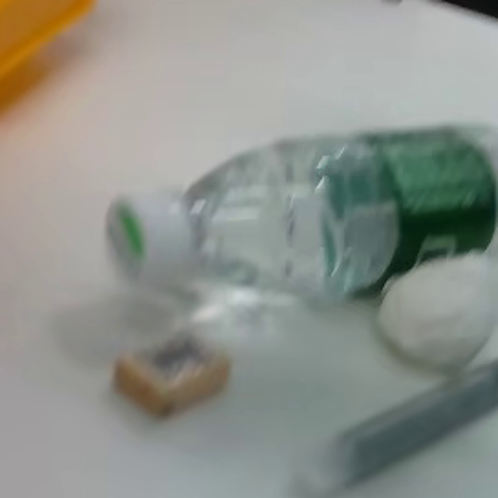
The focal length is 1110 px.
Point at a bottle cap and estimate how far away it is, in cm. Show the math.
Pixel: (151, 237)
Opposite edges: (147, 194), (156, 281)
Size in the image = sqrt((156 - 147)^2 + (281 - 194)^2) = 87 px
Physical size: about 2.9 cm
Depth = focal length * physical size / size in the image = 1110 * 2.9 / 87 = 37.0 cm
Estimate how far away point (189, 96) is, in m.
0.548
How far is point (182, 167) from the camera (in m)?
0.489
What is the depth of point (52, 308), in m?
0.383
